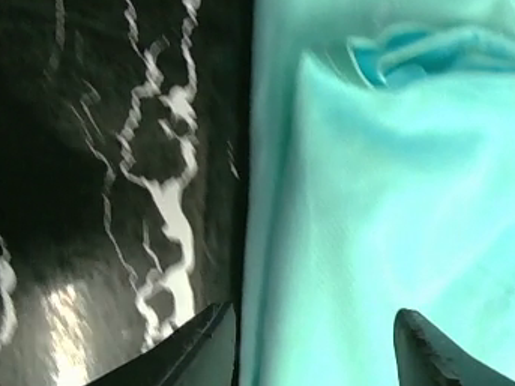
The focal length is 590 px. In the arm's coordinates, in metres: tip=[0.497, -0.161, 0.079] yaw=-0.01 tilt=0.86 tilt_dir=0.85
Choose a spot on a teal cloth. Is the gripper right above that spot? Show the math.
Teal cloth: at (458, 134)
Going straight down, the gripper lands at: (200, 266)
Error right in the picture: about 0.088 m
Error up in the picture: about 0.044 m
Picture right, in the arm's axes = (cos(yaw), sin(yaw)) = (cos(-0.01), sin(-0.01)) = (1.000, -0.010)
Picture up, in the arm's axes = (-sin(yaw), cos(yaw)) = (0.010, 1.000)
Move = error right * picture right + error up * picture up = 0.088 * (1.000, -0.010) + 0.044 * (0.010, 1.000) = (0.088, 0.043) m
New position = tip + move = (0.497, -0.161) + (0.088, 0.043) = (0.585, -0.118) m
Length of the move = sqrt(0.088^2 + 0.043^2) = 0.098 m
Lined up (within 0.02 m)? 0.098 >= 0.02, so no
